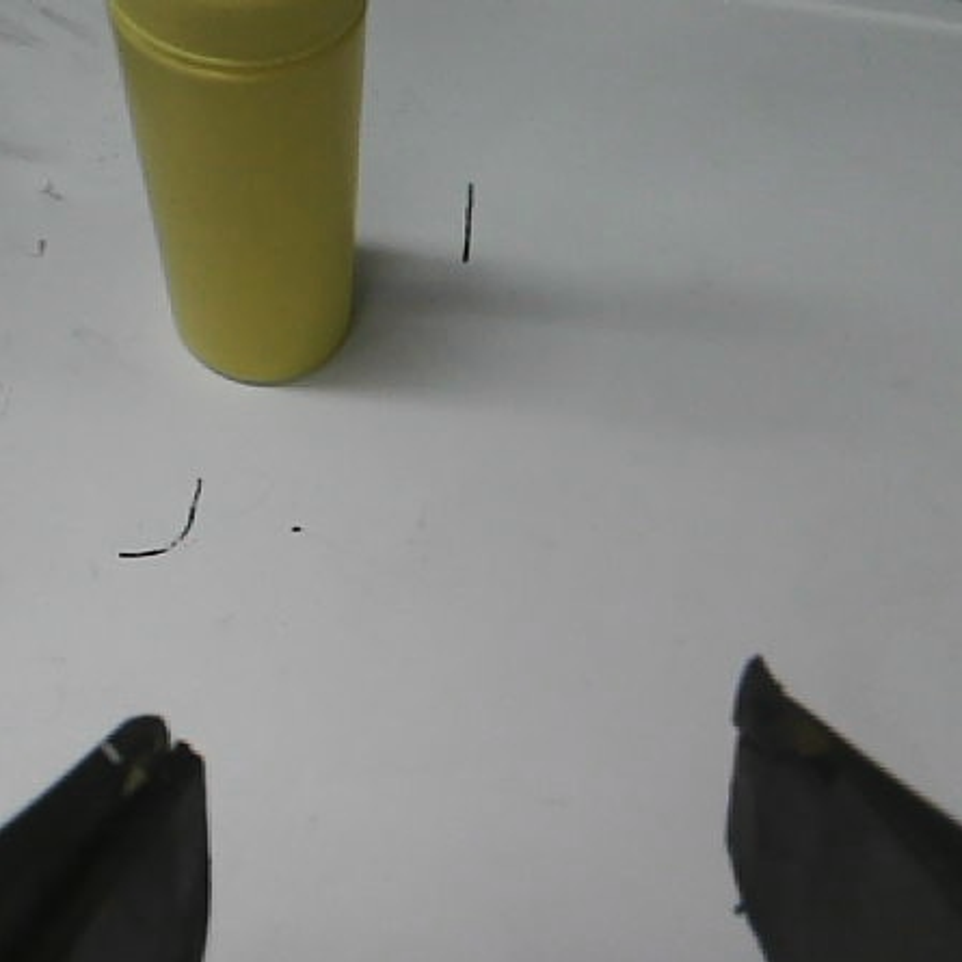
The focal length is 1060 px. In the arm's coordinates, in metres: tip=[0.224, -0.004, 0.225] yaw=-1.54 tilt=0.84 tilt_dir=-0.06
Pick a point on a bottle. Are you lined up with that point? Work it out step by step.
Bottle: pixel (241, 195)
Spot straight below the gripper: (400, 946)
Error right in the picture ≈ -0.047 m
Error up in the picture ≈ 0.179 m
Picture right, in the arm's axes = (cos(yaw), sin(yaw)) = (cos(-1.54), sin(-1.54)) = (0.031, -1.000)
Picture up, in the arm's axes = (-sin(yaw), cos(yaw)) = (1.000, 0.031)
Move = error right × picture right + error up × picture up = -0.047 × (0.031, -1.000) + 0.179 × (1.000, 0.031) = (0.178, 0.053) m
New position = tip + move = (0.224, -0.004) + (0.178, 0.053) = (0.402, 0.049) m
Length of the move = √(0.178² + 0.053²) = 0.186 m
Lined up (within 0.02 m)? 0.186 ≥ 0.02, so no
